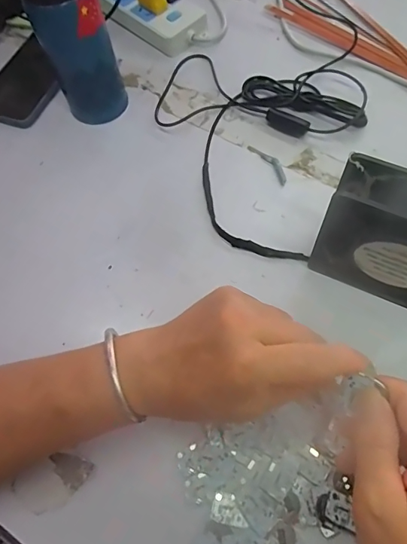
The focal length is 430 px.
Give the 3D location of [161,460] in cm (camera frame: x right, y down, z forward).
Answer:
(-2.9, 13.3, 31.8)

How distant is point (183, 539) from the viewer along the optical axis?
11.79 inches

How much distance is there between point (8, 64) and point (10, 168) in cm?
16.0

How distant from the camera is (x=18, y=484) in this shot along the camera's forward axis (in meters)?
0.321

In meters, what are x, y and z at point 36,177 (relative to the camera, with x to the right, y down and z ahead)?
(-0.168, -0.097, 0.435)

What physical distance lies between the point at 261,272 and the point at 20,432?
21.5 cm

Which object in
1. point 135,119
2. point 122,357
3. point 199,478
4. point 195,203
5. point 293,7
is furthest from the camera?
point 293,7

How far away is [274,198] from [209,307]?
183mm

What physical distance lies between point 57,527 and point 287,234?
0.284 meters

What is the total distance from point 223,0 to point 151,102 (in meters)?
0.195

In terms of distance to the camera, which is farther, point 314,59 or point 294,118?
point 314,59

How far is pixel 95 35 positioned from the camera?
383 millimetres

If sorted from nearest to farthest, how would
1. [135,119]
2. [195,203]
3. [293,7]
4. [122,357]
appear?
[122,357] < [195,203] < [135,119] < [293,7]

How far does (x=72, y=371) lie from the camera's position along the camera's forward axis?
10.84 inches

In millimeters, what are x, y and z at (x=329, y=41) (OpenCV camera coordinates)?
(152, -278, 487)

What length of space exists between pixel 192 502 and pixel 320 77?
429mm

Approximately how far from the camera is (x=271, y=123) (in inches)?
17.46

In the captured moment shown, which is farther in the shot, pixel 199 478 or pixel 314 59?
pixel 314 59

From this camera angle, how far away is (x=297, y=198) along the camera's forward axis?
406mm

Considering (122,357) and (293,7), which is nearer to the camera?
(122,357)

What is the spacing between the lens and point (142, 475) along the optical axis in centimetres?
31.7

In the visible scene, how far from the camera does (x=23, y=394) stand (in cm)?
27.3

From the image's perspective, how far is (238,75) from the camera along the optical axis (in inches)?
18.55
